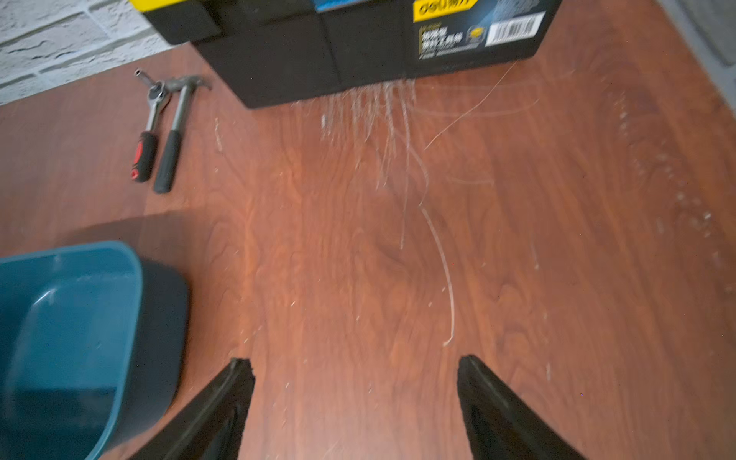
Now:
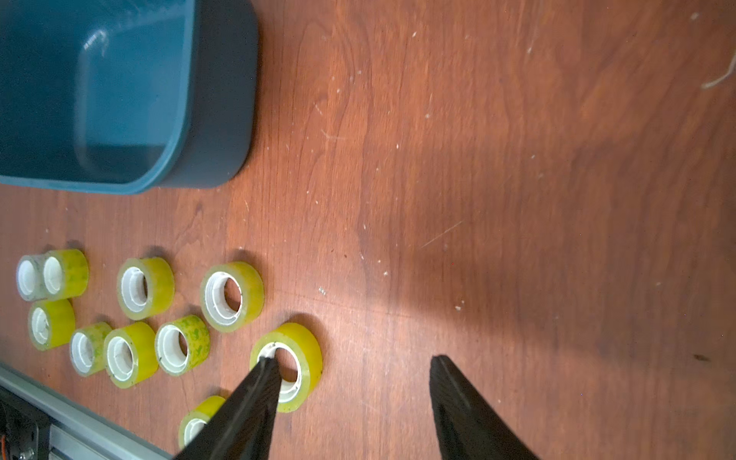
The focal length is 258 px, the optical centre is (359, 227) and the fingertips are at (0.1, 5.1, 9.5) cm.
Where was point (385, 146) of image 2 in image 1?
[279, 385]
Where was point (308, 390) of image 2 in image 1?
out of view
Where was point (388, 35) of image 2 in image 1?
[277, 303]
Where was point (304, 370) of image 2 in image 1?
out of view
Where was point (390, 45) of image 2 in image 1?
[279, 310]
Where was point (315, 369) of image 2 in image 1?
out of view
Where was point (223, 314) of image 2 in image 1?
out of view
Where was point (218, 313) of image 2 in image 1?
out of view
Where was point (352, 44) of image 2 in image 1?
[254, 307]
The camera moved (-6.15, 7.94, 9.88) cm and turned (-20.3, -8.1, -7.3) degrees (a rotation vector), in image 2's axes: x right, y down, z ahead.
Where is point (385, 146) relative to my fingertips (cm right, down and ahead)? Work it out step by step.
Same point in image 1: (279, 385)
Lens distortion: small, but non-square pixels can throw off triangulation
Depth ≈ 16.0 cm
Right of the camera ≈ 1.6 cm
Down from the camera ≈ -4.7 cm
Offset = (right, down, depth) - fingertips = (1.6, -4.7, 16.0) - (0.1, 5.1, 9.5) = (1.5, -9.8, 6.5) cm
Would the fingertips close on that exact spot? no
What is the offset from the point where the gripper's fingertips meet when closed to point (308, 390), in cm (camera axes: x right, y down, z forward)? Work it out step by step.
Same point in image 1: out of view, so can't triangulate
Depth ≈ 16.3 cm
Right of the camera ≈ -3.2 cm
Down from the camera ≈ 9.6 cm
Offset = (right, down, depth) - fingertips = (-3.2, 9.6, 16.3) - (0.1, 5.1, 9.5) = (-3.3, 4.5, 6.8) cm
Would the fingertips close on that exact spot? no
